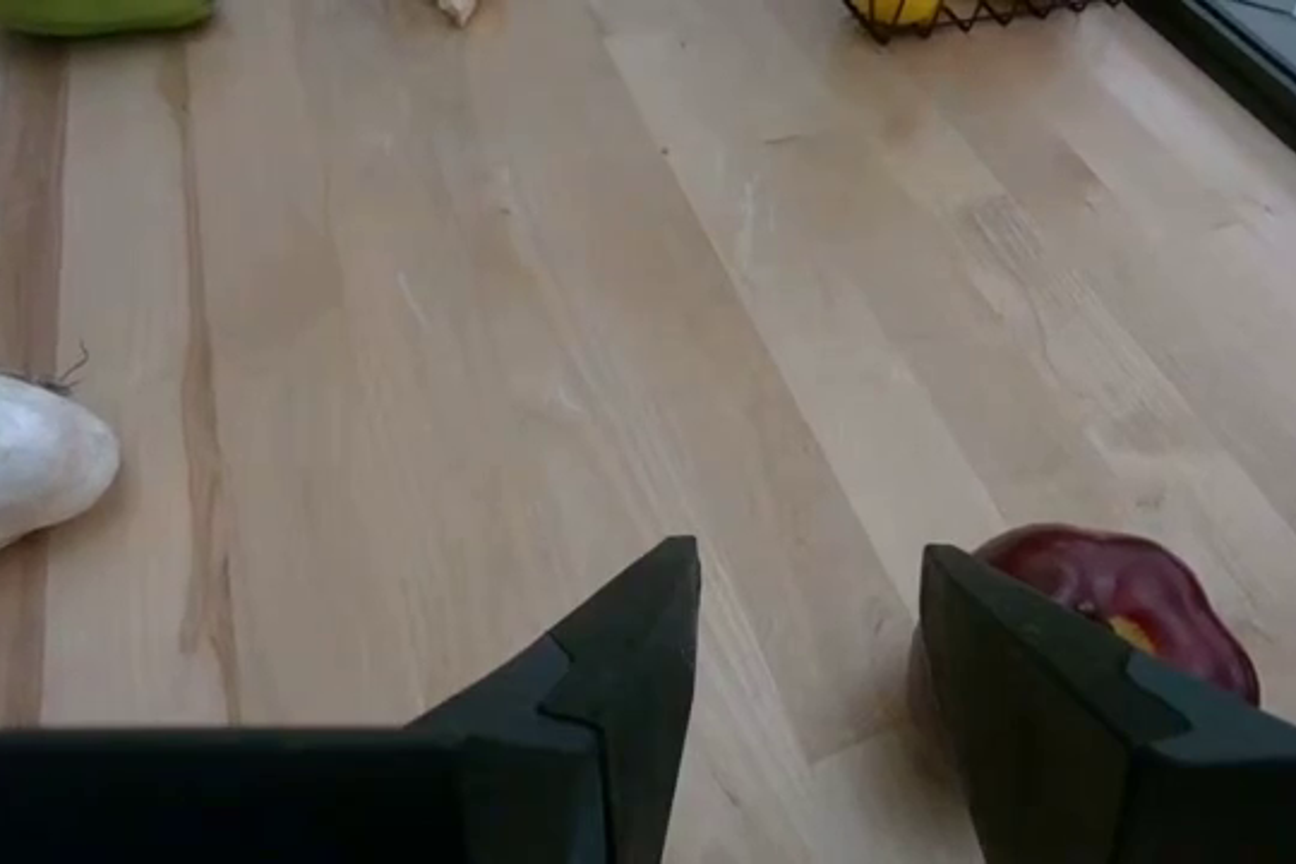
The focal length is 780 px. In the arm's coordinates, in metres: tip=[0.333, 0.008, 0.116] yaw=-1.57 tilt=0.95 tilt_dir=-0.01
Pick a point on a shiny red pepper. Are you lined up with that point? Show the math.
Shiny red pepper: pixel (1110, 574)
Spot straight below the gripper: (777, 755)
Offset right in the picture ≈ 0.069 m
Offset up in the picture ≈ 0.023 m
Picture right, in the arm's axes = (cos(yaw), sin(yaw)) = (cos(-1.57), sin(-1.57)) = (0.001, -1.000)
Picture up, in the arm's axes = (-sin(yaw), cos(yaw)) = (1.000, 0.001)
Move = offset right · picture right + offset up · picture up = 0.069 · (0.001, -1.000) + 0.023 · (1.000, 0.001) = (0.023, -0.069) m
Goal = tip + move = (0.333, 0.008) + (0.023, -0.069) = (0.356, -0.061) m
Distance to move = √(0.023² + (-0.069)²) = 0.073 m
Lined up (within 0.02 m)? 0.073 ≥ 0.02, so no
